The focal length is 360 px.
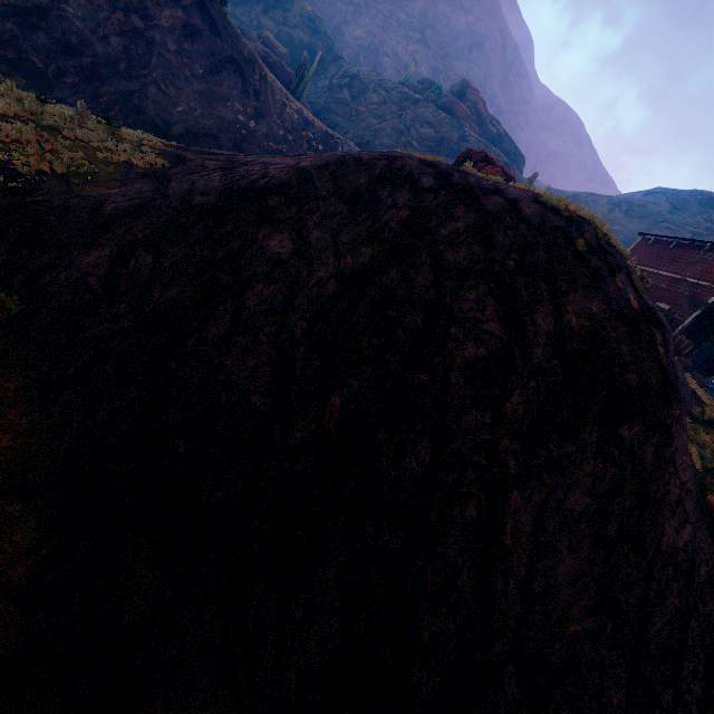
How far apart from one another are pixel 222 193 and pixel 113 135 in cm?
532

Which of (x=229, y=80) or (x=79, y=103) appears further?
(x=229, y=80)

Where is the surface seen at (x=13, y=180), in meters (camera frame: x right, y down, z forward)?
(-7.42, -3.82, 7.72)

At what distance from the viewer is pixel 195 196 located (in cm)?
890

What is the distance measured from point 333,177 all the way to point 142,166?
5.42m

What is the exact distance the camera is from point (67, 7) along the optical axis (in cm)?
1773

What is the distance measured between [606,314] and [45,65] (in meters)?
25.8

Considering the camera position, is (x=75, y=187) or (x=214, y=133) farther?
(x=214, y=133)

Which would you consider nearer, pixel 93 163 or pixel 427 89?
pixel 93 163

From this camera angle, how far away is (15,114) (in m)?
9.12

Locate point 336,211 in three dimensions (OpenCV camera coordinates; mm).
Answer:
(-516, -3642, 8930)

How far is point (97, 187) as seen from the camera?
28.4 feet

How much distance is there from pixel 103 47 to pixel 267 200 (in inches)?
738

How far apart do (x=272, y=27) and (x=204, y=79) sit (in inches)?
1669

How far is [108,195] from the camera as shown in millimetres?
8414

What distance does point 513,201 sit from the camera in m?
8.58

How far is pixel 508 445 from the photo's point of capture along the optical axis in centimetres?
584

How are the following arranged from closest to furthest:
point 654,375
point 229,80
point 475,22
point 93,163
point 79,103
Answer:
point 654,375, point 93,163, point 79,103, point 229,80, point 475,22

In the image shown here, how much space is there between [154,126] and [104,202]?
51.0 feet

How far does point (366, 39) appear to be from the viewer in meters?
67.2

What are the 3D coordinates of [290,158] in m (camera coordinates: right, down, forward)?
(-2.26, -6.75, 12.17)

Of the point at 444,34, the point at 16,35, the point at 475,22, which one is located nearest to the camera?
the point at 16,35

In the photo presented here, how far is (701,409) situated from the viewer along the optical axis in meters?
11.9
